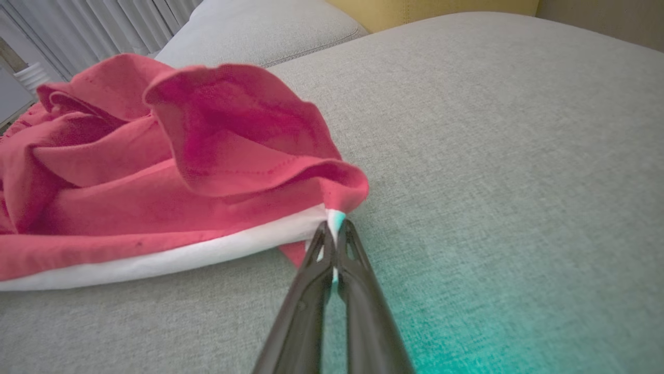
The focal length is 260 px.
Q: The spot at x=458, y=42 vs the spot at x=149, y=296: is the first one nearer the camera? (yes/no)
A: No.
Q: Find the real distance, not the image one, between the spot at x=591, y=264 and the spot at x=64, y=192. Roughly is fine.
A: 0.25 meters.
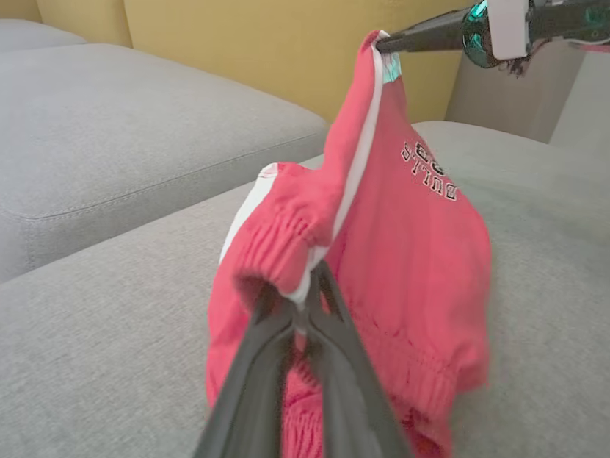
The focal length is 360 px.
Q: The spot at x=439, y=436 vs the spot at x=96, y=259: is the first one nearer the camera? (yes/no)
A: Yes.
Q: Find the real distance, not the image one, between the spot at x=439, y=436 and the spot at x=120, y=84. Roughly is fine.
A: 0.79 meters.
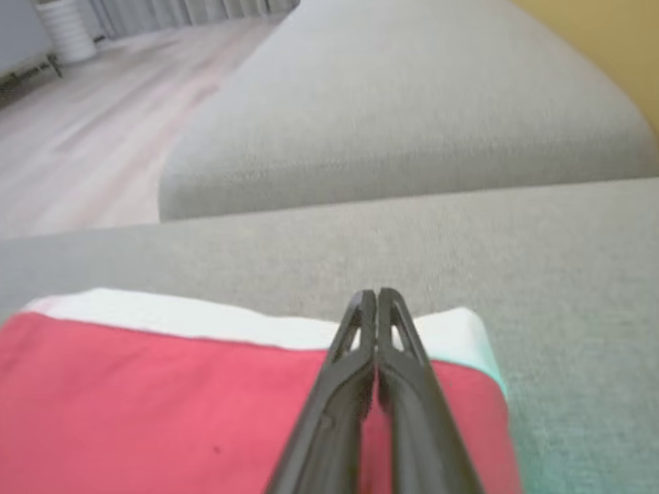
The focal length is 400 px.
Q: The spot at x=140, y=330 vs the spot at x=370, y=261: is the first one nearer the camera? (yes/no)
A: Yes.
Q: Find the real distance, not the image one, between the spot at x=140, y=330 and the spot at x=370, y=261. Roughly is fine.
A: 0.12 meters.
